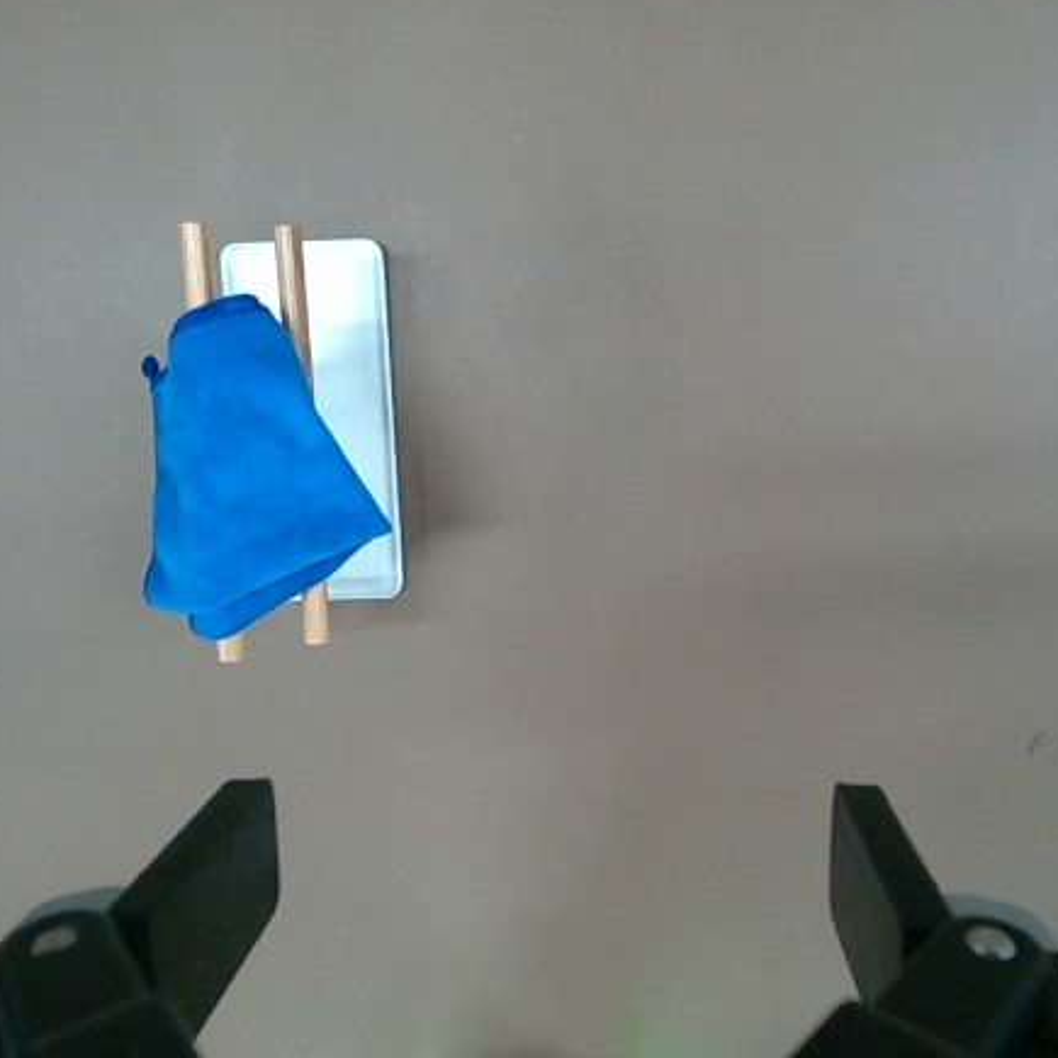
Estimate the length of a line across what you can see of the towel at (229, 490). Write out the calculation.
Real size ≈ 14.0 cm
Edges: (163, 367), (288, 598)
Apparent size = √((288 - 163)² + (598 - 367)²) = 263 px
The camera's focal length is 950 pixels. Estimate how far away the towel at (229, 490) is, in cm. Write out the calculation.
Distance from the camera = focal length × real size / apparent size = 950 × 14.0 / 263 = 50.6 cm
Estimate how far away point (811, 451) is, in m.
0.649
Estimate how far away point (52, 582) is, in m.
0.654
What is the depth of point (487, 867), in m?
0.688
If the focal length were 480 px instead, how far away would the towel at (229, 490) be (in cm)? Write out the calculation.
Distance from the camera = focal length × real size / apparent size = 480 × 14.0 / 263 = 25.6 cm
